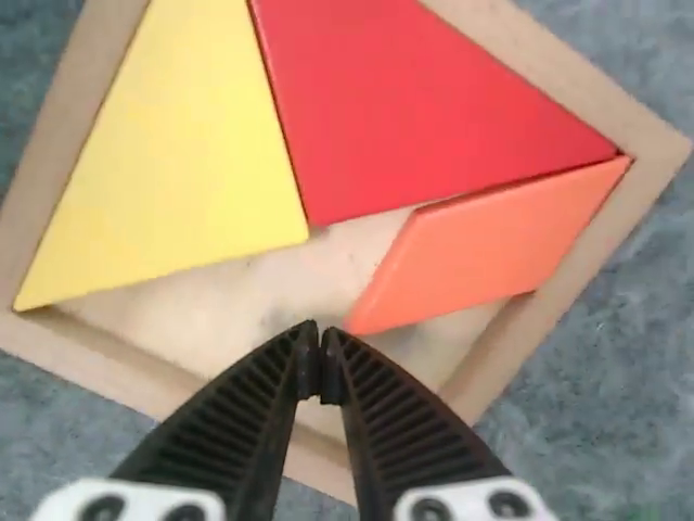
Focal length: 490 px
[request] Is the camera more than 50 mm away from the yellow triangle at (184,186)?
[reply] yep
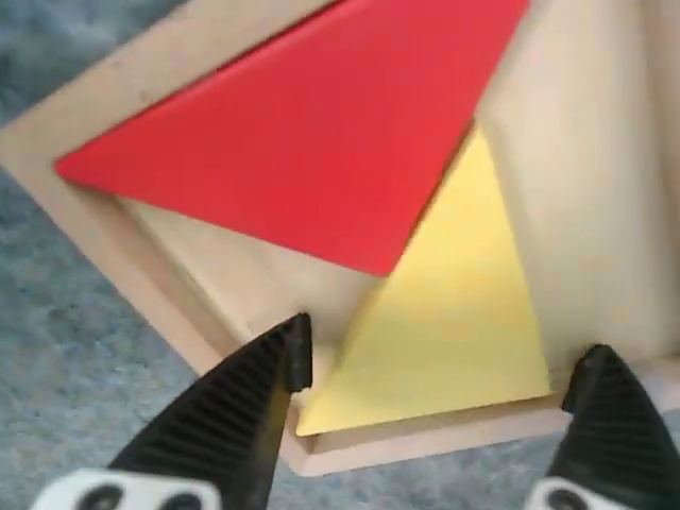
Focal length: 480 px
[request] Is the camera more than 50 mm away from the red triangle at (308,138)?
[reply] yep
